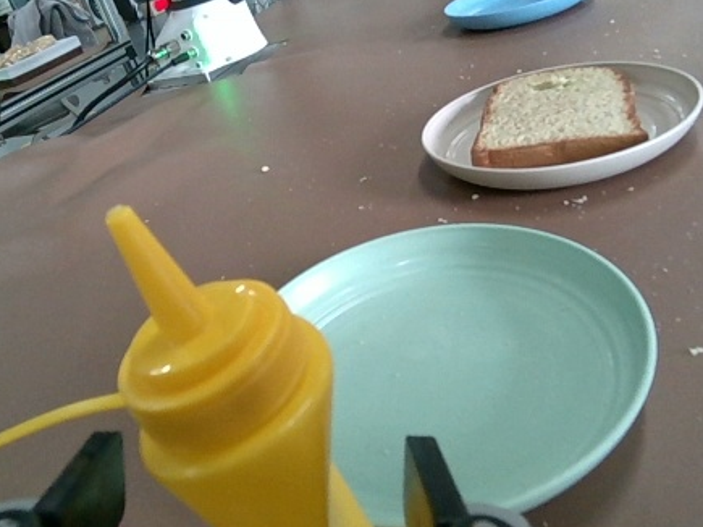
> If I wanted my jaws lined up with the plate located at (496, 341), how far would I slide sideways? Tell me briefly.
Looks like 10.4 centimetres right.
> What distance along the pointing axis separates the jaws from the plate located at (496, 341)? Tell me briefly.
Something like 14.2 centimetres.
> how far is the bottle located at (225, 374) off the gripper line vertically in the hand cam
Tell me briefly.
Target offset 4.0 centimetres up.
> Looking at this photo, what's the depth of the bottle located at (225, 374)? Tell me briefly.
Roughly 11.3 centimetres.
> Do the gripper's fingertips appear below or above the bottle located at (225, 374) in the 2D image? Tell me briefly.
In the 2D image, the gripper's fingertips are below the bottle located at (225, 374).
